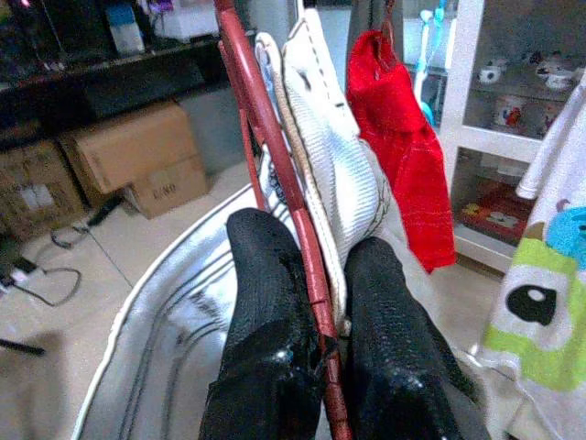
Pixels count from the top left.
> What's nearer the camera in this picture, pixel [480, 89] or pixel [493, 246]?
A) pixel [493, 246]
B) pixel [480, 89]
B
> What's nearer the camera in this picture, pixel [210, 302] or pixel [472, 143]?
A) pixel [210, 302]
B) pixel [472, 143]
A
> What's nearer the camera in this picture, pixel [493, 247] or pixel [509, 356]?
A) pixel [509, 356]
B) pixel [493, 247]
A
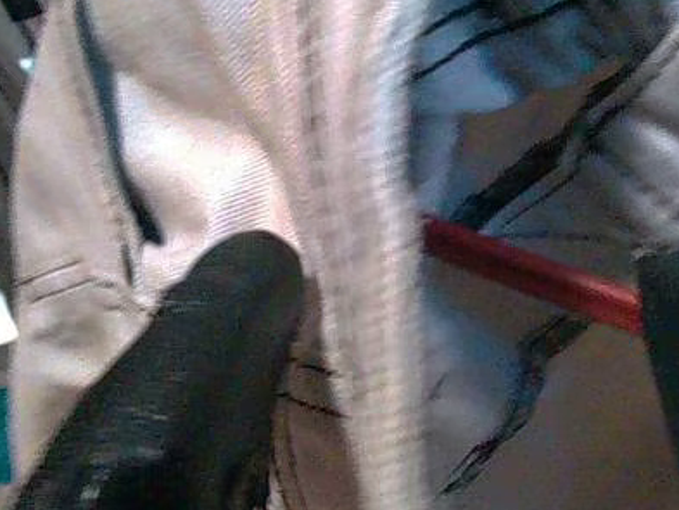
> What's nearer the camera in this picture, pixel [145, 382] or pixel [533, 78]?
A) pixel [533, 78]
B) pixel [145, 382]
B
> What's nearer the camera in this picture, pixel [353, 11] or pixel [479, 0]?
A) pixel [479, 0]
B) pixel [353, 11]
B
